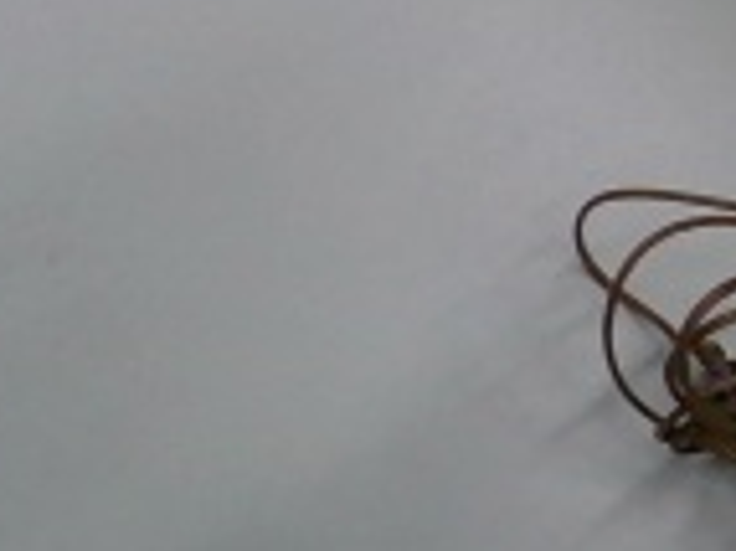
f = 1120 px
Query: Depth to the spot at pixel 198,249, please. Roughly is fine. Reply in plain English.
Result: The spot at pixel 198,249 sits about 179 mm away.
Query: Need the farther of the spot at pixel 404,136 and the spot at pixel 193,517 from the camera. Reply in plain English.
Result: The spot at pixel 404,136 sits farther back.
Query: The spot at pixel 59,182 vs the spot at pixel 2,522, which is nearer the lens? Reply in plain English.
Result: Looks like the spot at pixel 2,522.
